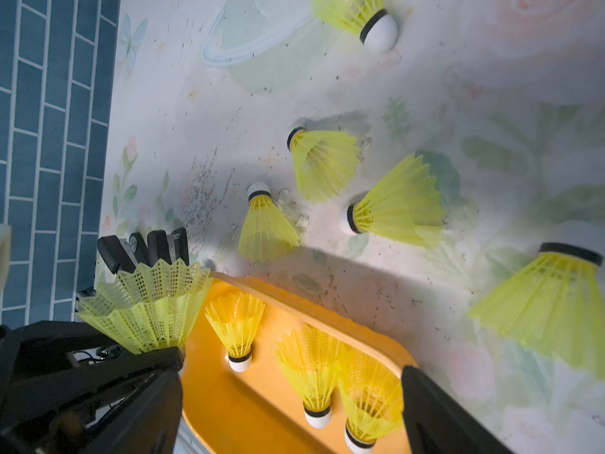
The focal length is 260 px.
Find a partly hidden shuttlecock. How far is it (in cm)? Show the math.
Position in the image: (307, 353)
Edges: (285, 375), (336, 378)
Apparent size = sqrt((336 - 285)^2 + (378 - 375)^2) = 51 px
Actual size ≈ 4.3 cm
Distance = focal length * actual size / apparent size = 260 * 4.3 / 51 = 21.9 cm
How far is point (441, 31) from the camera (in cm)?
20.7
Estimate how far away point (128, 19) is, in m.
0.505
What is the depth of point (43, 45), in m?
0.514
